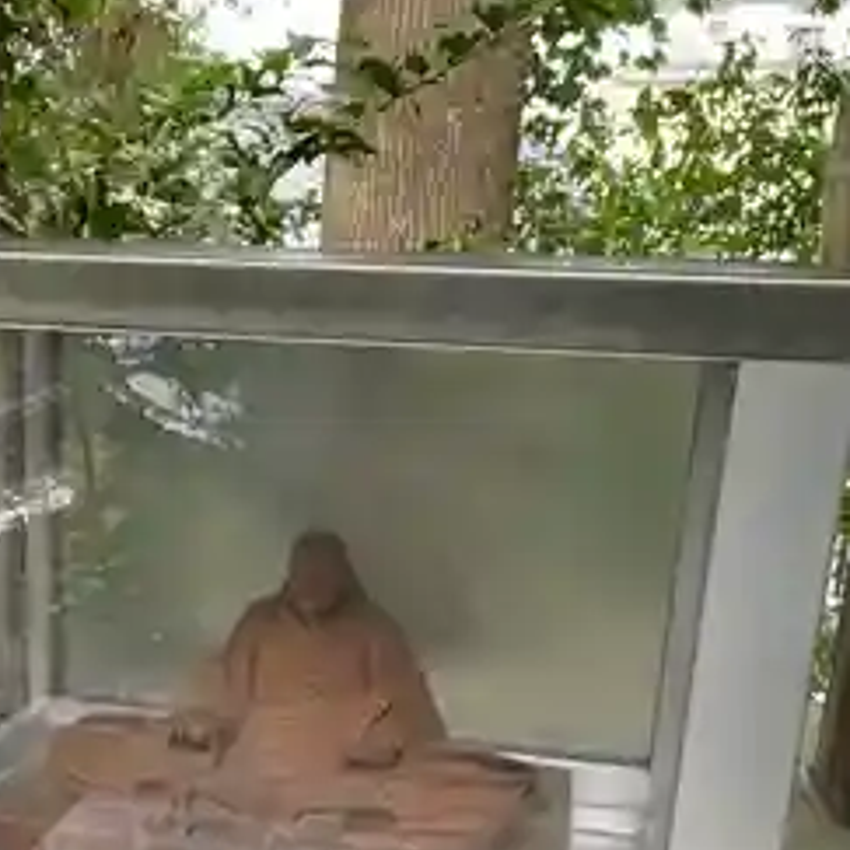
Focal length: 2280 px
1. Does the glass panel at 264,627 sit beyond the 47 cm mark from the camera? Return a boolean.
True
2. How distant is the seated statue at 309,729 from the glass panel at 264,627?
I'd say 5.6 cm.
3. How far would I have to move to get from point 99,501 to point 26,627 in a straight line?
About 9.8 cm, straight-line.
4. How far from the camera would you say the seated statue at 309,729 is?
About 109.4 cm from the camera.
5. distance camera point 99,501
I'd estimate 116.9 cm.
